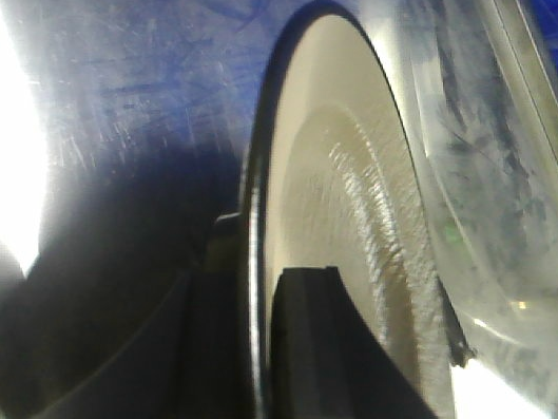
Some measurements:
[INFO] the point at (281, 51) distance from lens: 4.9 in
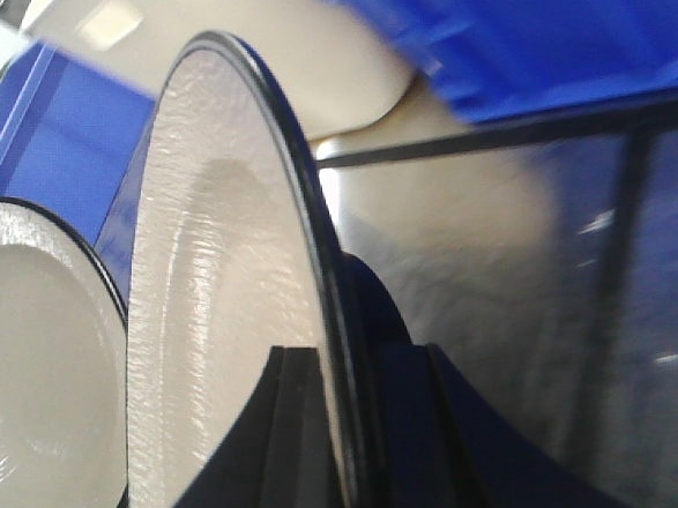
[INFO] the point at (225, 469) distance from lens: 3.1 in
